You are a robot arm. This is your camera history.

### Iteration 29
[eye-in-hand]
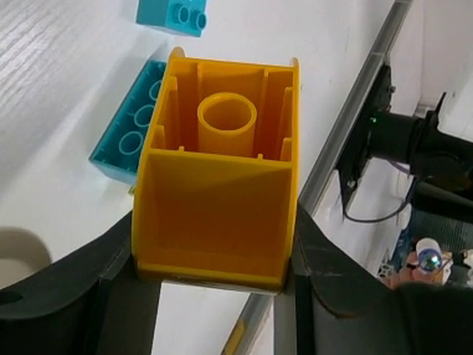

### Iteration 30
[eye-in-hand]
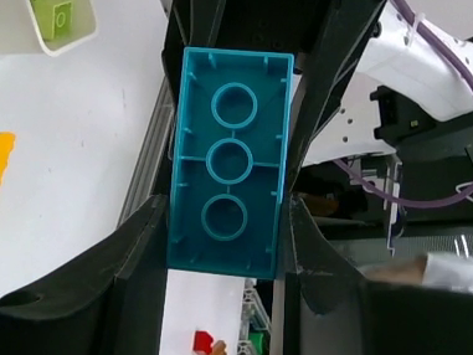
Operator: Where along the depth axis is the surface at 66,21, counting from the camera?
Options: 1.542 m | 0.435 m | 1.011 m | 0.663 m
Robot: 0.435 m
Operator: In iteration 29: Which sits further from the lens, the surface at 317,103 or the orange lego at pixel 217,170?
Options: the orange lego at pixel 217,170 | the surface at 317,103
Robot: the surface at 317,103
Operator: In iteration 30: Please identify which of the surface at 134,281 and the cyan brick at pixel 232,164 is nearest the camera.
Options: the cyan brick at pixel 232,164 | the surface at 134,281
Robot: the surface at 134,281
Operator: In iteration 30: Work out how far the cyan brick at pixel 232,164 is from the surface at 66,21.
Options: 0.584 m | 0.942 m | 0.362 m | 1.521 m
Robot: 0.362 m
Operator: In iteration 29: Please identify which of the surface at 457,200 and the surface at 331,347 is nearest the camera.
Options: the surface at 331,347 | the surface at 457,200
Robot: the surface at 331,347
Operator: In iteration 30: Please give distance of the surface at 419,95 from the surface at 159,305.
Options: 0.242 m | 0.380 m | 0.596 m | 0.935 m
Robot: 0.380 m
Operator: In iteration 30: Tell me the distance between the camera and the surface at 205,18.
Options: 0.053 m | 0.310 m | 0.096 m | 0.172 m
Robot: 0.172 m
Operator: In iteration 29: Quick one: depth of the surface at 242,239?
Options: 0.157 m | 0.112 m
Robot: 0.112 m
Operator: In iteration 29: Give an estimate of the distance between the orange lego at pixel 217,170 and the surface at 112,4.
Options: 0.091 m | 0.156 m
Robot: 0.156 m
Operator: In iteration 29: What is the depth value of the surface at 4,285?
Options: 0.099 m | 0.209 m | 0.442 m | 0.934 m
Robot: 0.099 m
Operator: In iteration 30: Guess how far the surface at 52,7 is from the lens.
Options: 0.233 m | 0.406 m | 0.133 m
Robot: 0.406 m
